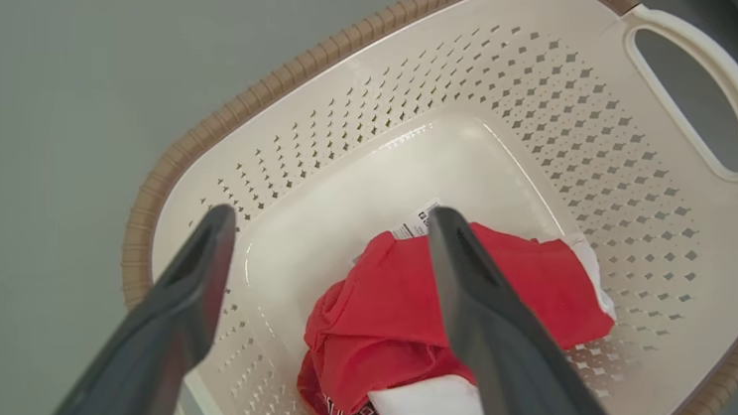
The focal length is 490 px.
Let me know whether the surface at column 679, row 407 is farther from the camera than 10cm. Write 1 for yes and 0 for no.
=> 1
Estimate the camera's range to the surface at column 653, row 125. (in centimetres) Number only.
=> 29
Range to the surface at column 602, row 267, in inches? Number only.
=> 13
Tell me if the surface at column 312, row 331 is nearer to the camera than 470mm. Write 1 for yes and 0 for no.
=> 1
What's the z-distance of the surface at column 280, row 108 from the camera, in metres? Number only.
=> 0.25
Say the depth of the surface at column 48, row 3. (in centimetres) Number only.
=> 36
